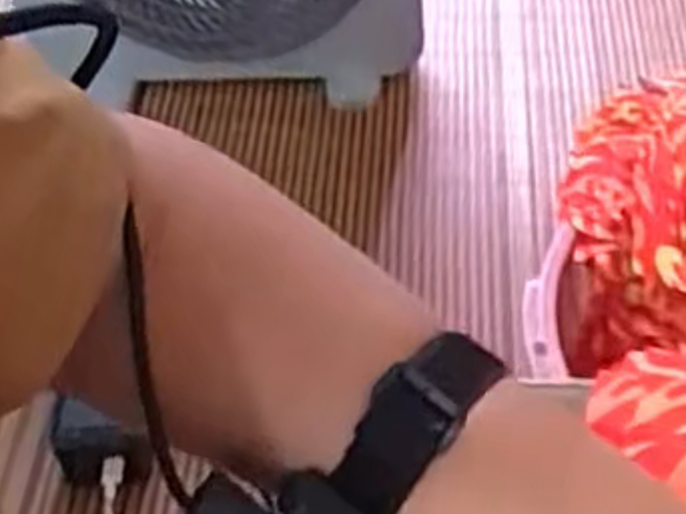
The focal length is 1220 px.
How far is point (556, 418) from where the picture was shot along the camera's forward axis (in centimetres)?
36.2

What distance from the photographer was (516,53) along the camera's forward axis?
3.674 ft

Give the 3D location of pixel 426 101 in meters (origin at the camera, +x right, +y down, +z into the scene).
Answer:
(0.069, -0.130, 1.012)

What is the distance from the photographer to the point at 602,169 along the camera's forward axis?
2.498 feet

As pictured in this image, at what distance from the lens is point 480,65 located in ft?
3.58

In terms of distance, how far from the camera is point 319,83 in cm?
102.1

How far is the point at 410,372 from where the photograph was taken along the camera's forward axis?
1.130 ft

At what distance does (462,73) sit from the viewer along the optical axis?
3.566 feet

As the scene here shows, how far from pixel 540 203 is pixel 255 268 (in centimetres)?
61.5

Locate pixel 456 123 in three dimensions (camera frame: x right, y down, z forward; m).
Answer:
(0.099, -0.116, 1.059)

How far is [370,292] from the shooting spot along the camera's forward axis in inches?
14.72

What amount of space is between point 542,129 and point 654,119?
27.9 centimetres

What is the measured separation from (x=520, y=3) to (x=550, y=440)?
33.99 inches

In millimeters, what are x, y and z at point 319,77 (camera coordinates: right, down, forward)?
(-19, -151, 1025)

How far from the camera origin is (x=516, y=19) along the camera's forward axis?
1148 mm

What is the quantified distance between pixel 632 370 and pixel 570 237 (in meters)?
0.34

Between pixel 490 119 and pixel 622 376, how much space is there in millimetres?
651

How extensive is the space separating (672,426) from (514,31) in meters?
0.79
